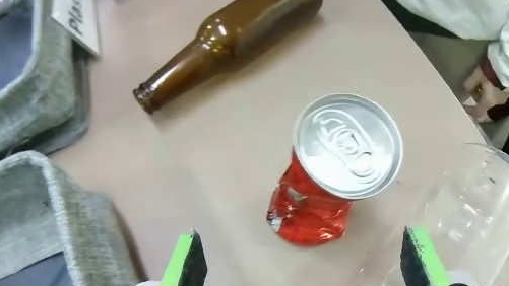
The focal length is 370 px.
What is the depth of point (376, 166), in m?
0.165
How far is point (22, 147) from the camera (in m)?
0.280
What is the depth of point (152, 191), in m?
0.280
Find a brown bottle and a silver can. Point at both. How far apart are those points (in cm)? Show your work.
Brown bottle: pixel (234, 34), depth: about 29.9 cm
Silver can: pixel (346, 138), depth: about 16.8 cm
Difference in the image plane: about 11.6 cm
Depth difference = 29.9 - 16.8 = 13.1 cm
Distance = sqrt(difference in the image plane^2 + depth difference^2) = sqrt(11.6^2 + 13.1^2) = 17.5 cm
